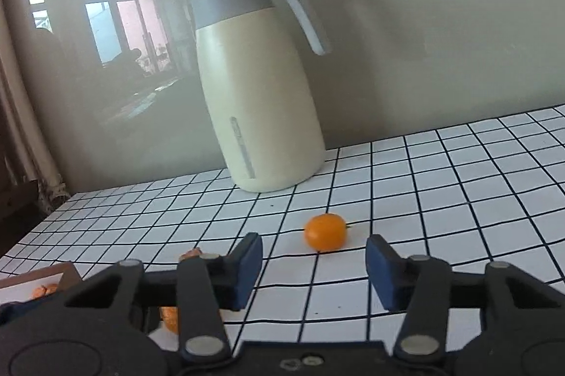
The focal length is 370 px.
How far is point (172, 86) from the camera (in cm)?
56.9
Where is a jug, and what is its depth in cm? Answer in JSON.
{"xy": [263, 96], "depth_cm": 40.8}
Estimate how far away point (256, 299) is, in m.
0.274
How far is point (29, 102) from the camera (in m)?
0.614
